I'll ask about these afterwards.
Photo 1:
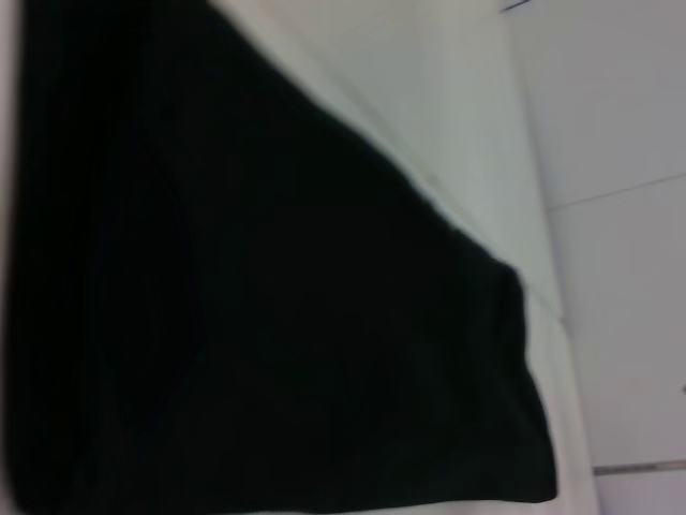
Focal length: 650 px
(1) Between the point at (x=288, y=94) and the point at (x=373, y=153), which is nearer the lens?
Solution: point at (x=288, y=94)
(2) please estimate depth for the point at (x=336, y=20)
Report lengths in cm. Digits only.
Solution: 41.9
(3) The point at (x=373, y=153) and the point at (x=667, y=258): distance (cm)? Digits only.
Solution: 61.7
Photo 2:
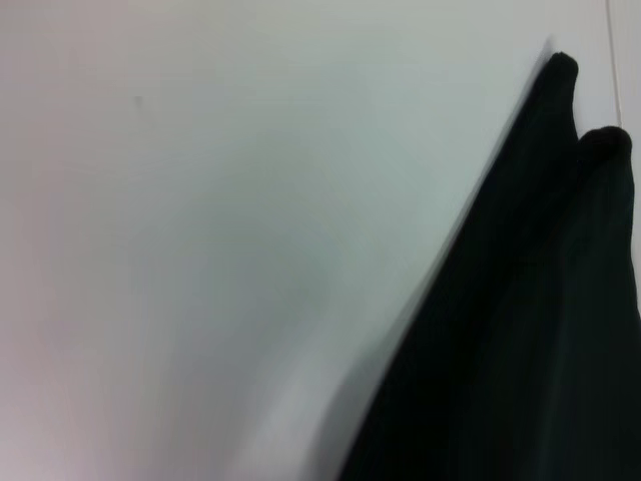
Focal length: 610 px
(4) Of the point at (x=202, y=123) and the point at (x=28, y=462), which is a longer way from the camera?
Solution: point at (x=202, y=123)
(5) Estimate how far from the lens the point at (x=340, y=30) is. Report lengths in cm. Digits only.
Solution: 15.6
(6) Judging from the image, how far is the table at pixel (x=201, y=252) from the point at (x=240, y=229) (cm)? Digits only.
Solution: 1.2
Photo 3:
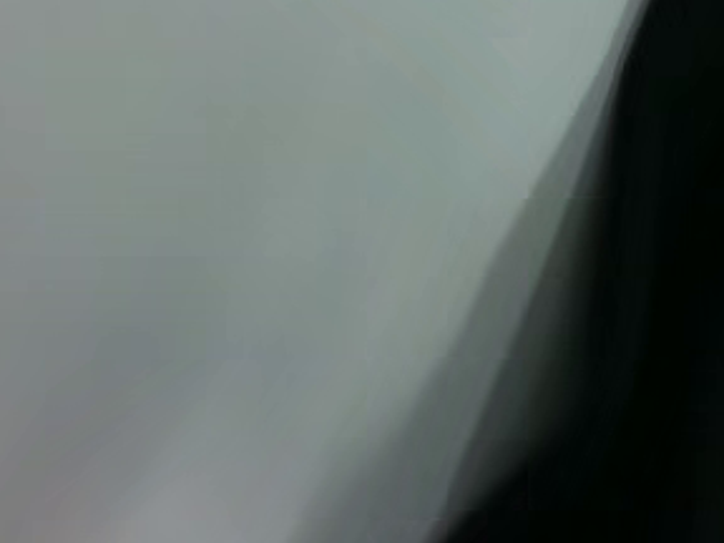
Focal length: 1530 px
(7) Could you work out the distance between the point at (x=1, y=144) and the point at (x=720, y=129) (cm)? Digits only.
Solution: 13.3
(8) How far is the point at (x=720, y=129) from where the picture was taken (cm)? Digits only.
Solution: 24.2
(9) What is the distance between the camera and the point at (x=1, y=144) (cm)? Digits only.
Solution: 14.6
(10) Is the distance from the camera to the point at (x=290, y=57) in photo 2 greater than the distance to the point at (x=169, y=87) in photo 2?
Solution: Yes
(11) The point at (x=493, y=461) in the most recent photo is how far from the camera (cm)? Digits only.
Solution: 21.1
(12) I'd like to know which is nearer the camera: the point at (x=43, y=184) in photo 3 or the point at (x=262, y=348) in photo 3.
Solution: point at (x=43, y=184) in photo 3
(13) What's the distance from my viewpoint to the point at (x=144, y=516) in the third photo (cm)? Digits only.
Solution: 16.4
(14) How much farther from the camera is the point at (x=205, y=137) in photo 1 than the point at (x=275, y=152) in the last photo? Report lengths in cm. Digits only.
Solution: 9.2
